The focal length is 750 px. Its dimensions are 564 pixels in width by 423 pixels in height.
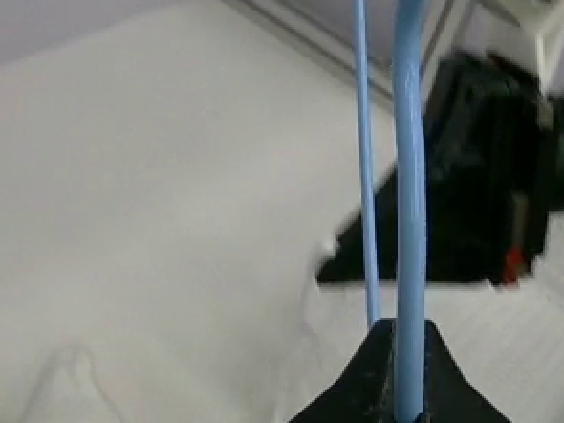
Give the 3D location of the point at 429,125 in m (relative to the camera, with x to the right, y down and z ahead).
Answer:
(0.070, -0.041, 0.353)

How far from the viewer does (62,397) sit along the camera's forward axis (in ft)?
1.97

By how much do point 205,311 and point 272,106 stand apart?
1.025ft

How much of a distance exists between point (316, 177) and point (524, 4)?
538 mm

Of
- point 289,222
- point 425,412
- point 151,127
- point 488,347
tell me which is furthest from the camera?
point 151,127

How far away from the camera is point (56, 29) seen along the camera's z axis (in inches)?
34.38

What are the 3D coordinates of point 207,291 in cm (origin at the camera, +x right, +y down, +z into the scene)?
(-6.6, 7.3, 69.6)

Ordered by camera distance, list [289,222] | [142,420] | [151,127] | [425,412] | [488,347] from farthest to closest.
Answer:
1. [151,127]
2. [289,222]
3. [488,347]
4. [142,420]
5. [425,412]

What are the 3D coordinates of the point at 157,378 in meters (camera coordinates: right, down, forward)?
(-0.099, 0.136, 0.626)

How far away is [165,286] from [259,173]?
0.18 m

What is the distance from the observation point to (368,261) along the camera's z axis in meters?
0.35

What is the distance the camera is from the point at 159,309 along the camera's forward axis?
673mm

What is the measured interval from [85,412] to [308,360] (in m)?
0.19

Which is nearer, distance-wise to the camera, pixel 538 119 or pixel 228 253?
pixel 538 119

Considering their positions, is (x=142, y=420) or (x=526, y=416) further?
(x=526, y=416)

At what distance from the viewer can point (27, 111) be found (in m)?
0.81

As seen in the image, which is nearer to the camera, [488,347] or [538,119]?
[538,119]

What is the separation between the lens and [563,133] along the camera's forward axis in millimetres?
326

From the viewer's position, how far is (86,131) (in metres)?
0.81

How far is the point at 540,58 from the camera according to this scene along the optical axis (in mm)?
308

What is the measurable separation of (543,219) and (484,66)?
0.243ft

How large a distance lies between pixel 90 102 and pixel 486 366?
0.50 meters

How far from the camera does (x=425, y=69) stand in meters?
0.88
